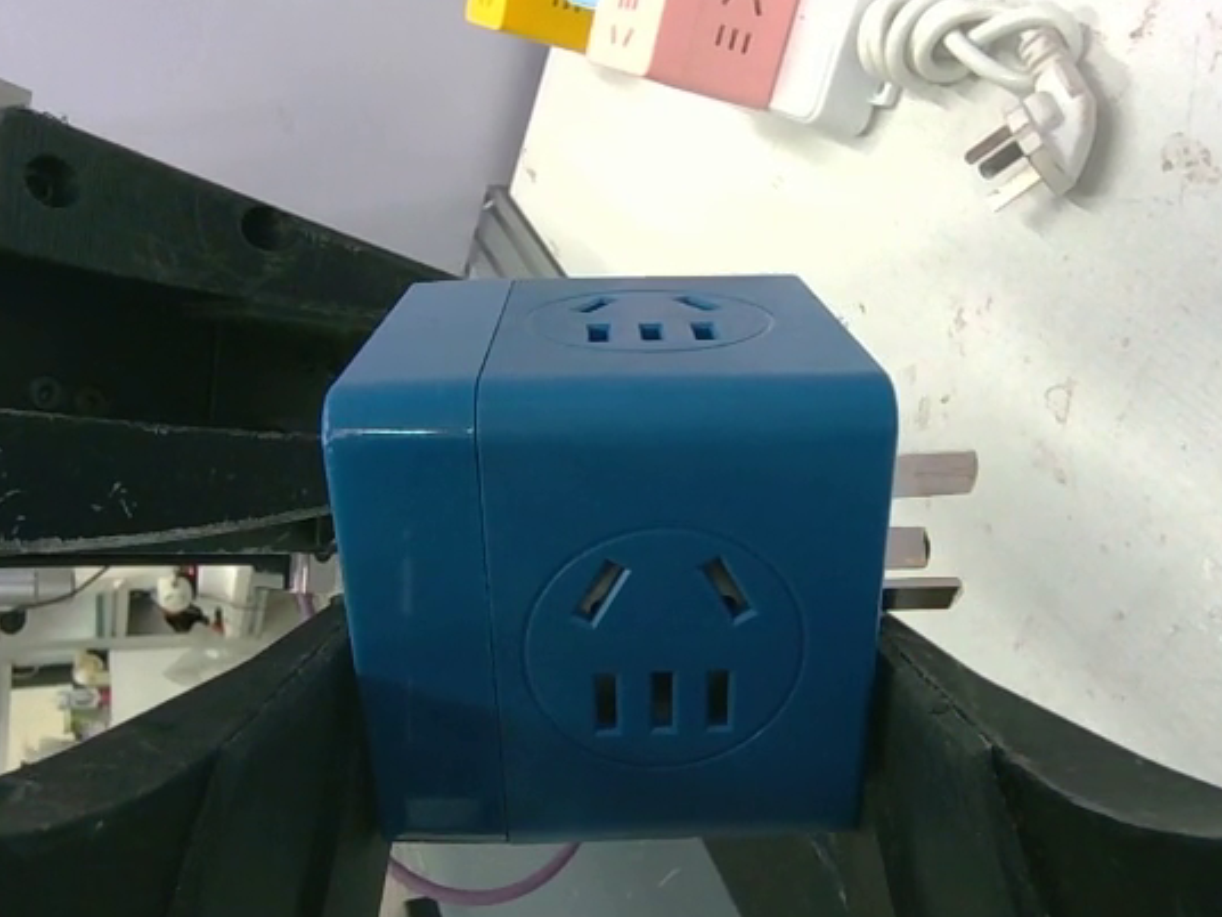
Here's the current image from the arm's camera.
- With the gripper opened to 10 cm, will the blue cube socket at 607,441 fit between the fingers? Return a boolean.
- true
- Depth reading at the blue cube socket at 607,441?
- Depth: 10.1 cm.
